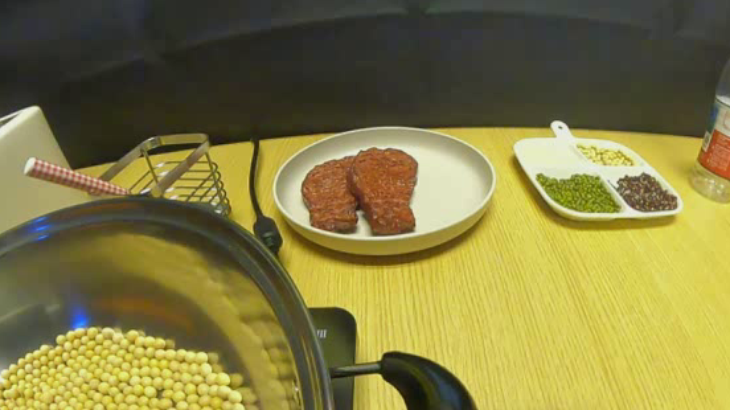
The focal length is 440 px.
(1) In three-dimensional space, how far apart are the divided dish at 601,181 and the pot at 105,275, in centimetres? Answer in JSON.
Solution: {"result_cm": 42.8}
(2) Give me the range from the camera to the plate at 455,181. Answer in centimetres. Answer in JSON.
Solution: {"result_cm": 40.6}
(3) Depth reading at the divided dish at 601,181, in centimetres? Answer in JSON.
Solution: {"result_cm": 38.5}
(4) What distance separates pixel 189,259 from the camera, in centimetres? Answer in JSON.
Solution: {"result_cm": 16.6}
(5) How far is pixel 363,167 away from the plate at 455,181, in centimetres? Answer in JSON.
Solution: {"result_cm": 9.2}
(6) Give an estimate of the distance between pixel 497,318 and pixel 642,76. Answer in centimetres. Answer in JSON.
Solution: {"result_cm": 44.0}
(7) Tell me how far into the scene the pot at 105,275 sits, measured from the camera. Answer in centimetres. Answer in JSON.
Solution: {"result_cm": 18.4}
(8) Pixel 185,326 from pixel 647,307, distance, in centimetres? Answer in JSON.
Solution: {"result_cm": 30.8}
